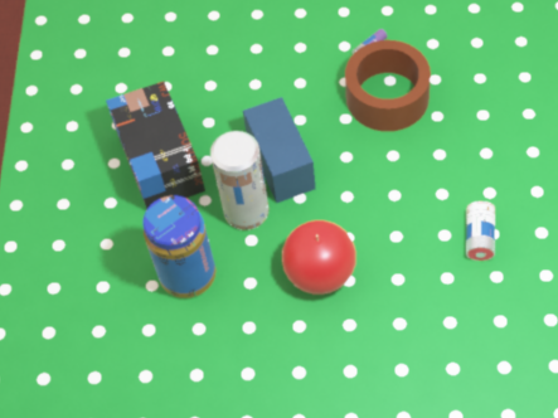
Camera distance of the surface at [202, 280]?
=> About 1.34 m.
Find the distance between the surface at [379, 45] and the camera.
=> Estimated at 1.48 m.
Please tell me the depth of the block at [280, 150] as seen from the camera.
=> About 1.39 m from the camera.
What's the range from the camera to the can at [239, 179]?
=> About 1.31 m from the camera.
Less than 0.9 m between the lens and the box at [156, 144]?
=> No
